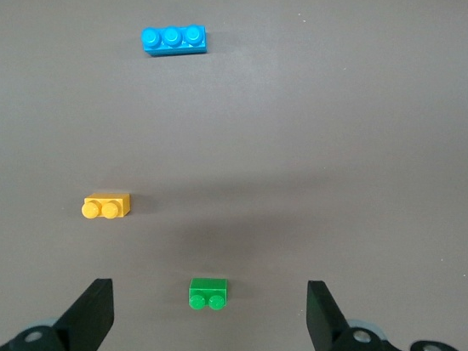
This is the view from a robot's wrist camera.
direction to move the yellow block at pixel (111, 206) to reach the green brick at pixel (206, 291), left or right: right
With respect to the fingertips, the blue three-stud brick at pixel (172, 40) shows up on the left side of the frame.
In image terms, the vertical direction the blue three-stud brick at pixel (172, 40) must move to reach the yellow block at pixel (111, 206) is down.
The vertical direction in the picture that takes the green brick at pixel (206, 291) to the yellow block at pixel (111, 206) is up.
